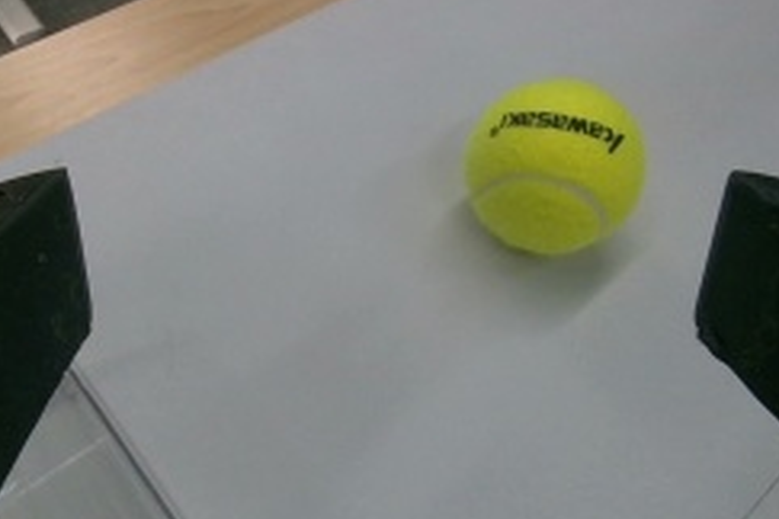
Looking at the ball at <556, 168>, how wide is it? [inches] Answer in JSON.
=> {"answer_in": 2.5}
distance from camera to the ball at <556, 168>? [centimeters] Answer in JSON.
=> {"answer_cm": 23.7}
